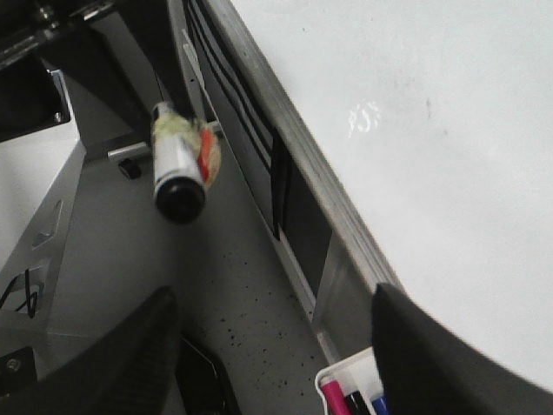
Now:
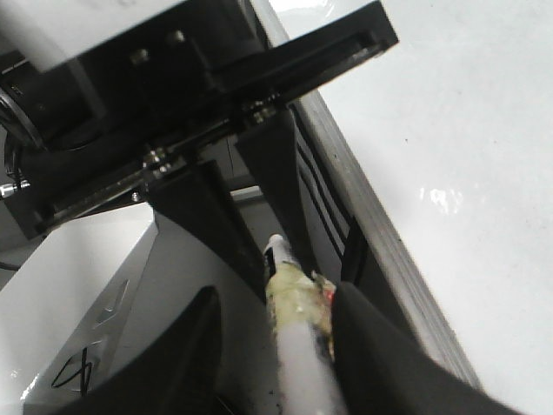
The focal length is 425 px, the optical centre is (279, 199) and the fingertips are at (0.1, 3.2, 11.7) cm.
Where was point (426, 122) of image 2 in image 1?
[318, 10]
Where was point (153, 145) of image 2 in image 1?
[42, 3]
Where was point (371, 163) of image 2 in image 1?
[276, 56]
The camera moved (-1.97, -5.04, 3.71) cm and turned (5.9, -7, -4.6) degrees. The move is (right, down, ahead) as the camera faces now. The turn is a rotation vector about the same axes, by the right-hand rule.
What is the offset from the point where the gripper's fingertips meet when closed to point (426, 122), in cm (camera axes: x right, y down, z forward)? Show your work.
In image 1: (318, 10)
Lens distortion: small
Without the rotation = (318, 10) rotated by (-5.9, 7, 4.6) degrees = (382, 63)
Shift in y = 63 - 122 = -59 px
Pixels from centre = 63 - 199 = -136 px
Depth = (focal length * move down - pixels from centre * move ahead) / shift = (425 * (-5.04) - (-136) * 3.71) / (-59) = (-2142 - (-504.56)) / (-59) = -1637.44 / (-59) = 27.8 cm
Right of the camera = (x - centre x) * depth / focal length = (426 - 279) * 27.8 / 425 = 9.6 cm
Down from the camera = (y - centre y) * depth / focal length = (122 - 199) * 27.8 / 425 = -5.0 cm
From the fingertips = (right, down, depth) - fingertips = (9.6, -5.0, 27.8) - (0.1, 3.2, 11.7) = (9.5, -8.2, 16.1) cm
Between the fingers? no
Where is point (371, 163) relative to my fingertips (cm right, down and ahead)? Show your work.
In image 1: (276, 56)
Lens distortion: small
Without the rotation = (276, 56) rotated by (-5.9, 7, 4.6) degrees = (337, 105)
Shift in y = 105 - 163 = -58 px
Pixels from centre = 105 - 199 = -94 px
Depth = (focal length * move down - pixels from centre * move ahead) / shift = (425 * (-5.04) - (-94) * 3.71) / (-58) = (-2142 - (-348.74)) / (-58) = -1793.26 / (-58) = 30.9 cm
Right of the camera = (x - centre x) * depth / focal length = (371 - 279) * 30.9 / 425 = 6.7 cm
Down from the camera = (y - centre y) * depth / focal length = (163 - 199) * 30.9 / 425 = -2.6 cm
From the fingertips = (right, down, depth) - fingertips = (6.7, -2.6, 30.9) - (0.1, 3.2, 11.7) = (6.6, -5.8, 19.2) cm
Between the fingers? no
